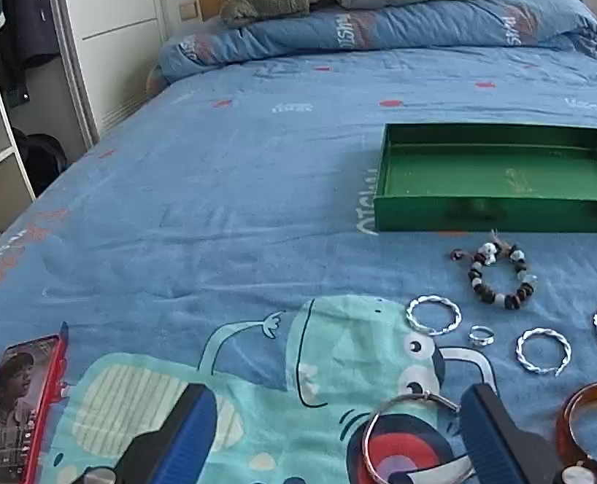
How much greater is the camera distance to the empty green tray @ x=520, y=214 than to the red phone @ x=14, y=412? [cm] Answer: 6.5
Could you estimate how far the duvet @ x=383, y=20 is from the camera? [cm] Answer: 127.6
From the camera's point of view, is the surface at x=65, y=27 more than 260 centimetres away? True or false? Answer: false
What's the spatial distance between the red phone @ x=14, y=412 and the duvet @ x=383, y=20? [cm] Answer: 138.1
Is the surface at x=549, y=60 located more distant from the camera compared to the surface at x=230, y=284? True or false? Answer: true
In this picture, how far from the camera is the surface at x=198, y=35? [cm] Answer: 139.1
